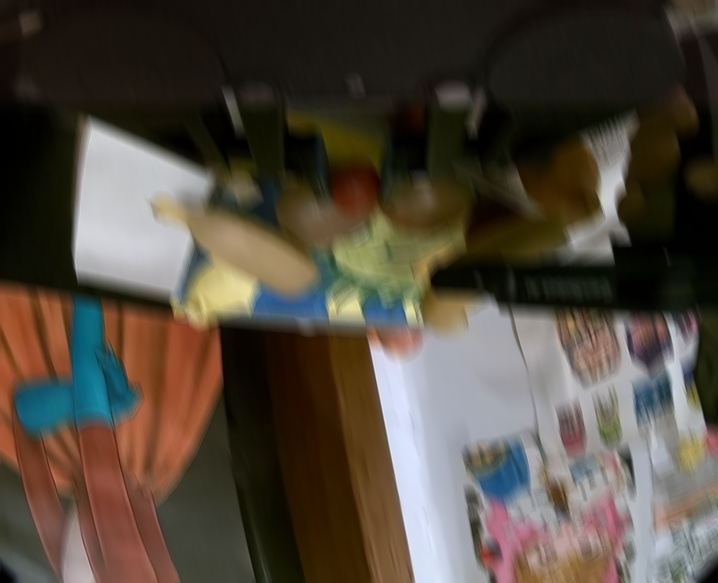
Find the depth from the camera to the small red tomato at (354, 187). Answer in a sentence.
The depth is 13.2 cm.
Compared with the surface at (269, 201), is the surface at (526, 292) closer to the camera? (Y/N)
Y.
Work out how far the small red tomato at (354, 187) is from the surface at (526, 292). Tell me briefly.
7.9 cm or so.
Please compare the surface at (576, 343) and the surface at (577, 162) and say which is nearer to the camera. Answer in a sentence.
I'd say the surface at (577, 162).
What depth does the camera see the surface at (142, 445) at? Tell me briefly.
Looks like 42.5 cm.
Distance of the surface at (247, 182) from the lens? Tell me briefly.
Close to 19.6 cm.
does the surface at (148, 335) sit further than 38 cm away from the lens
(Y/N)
Y.
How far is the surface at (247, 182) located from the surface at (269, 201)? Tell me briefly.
approx 2.3 cm
